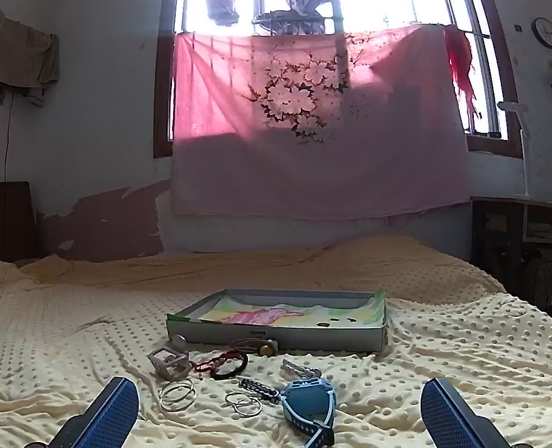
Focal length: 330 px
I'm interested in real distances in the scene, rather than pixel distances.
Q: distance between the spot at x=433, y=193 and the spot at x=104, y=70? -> roughly 1780 mm
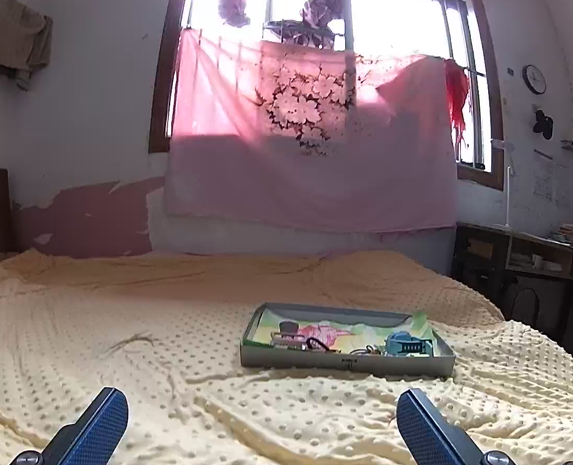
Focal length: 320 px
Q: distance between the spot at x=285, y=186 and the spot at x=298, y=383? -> roughly 1070 mm
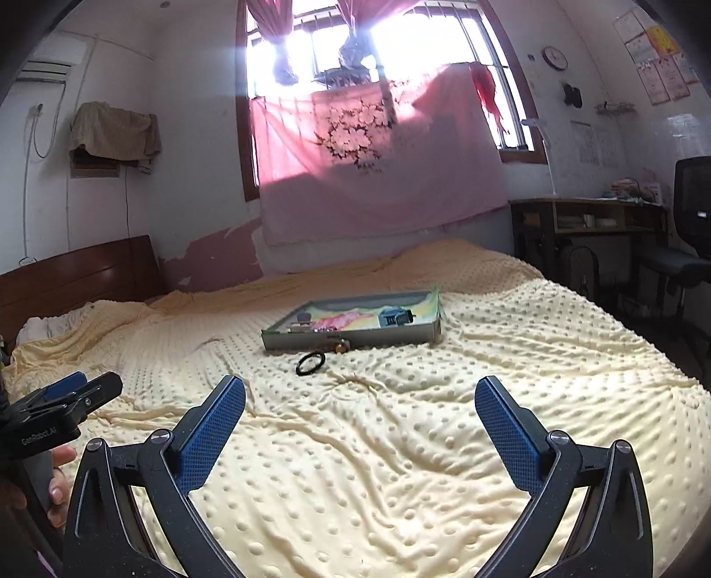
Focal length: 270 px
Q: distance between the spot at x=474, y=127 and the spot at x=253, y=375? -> roughly 1494 mm
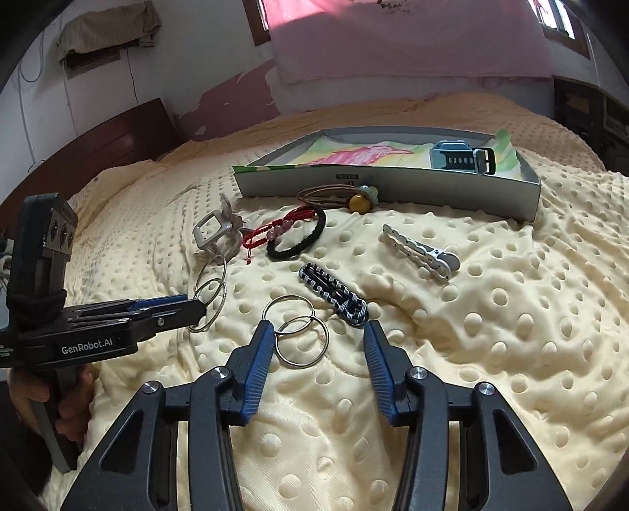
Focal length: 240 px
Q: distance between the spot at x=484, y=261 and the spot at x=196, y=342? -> roughly 182 mm
